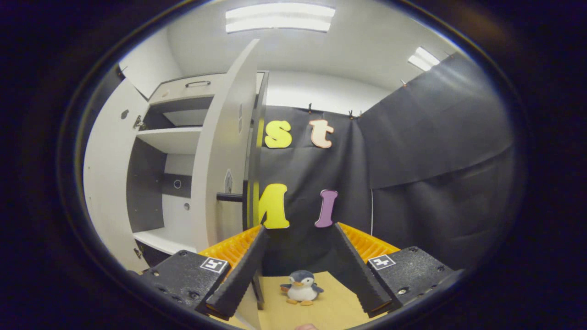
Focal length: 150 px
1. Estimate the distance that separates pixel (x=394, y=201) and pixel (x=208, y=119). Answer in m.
Approx. 1.022 m.
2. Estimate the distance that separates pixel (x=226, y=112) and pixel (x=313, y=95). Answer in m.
Approx. 1.301 m.
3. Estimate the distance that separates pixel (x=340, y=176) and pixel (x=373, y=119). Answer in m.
Approx. 0.576 m.
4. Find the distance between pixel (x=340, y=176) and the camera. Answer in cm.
Approx. 99.3 cm.
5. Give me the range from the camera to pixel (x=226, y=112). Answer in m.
Approx. 0.183 m.
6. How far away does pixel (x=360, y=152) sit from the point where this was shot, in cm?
Approx. 102.4 cm.
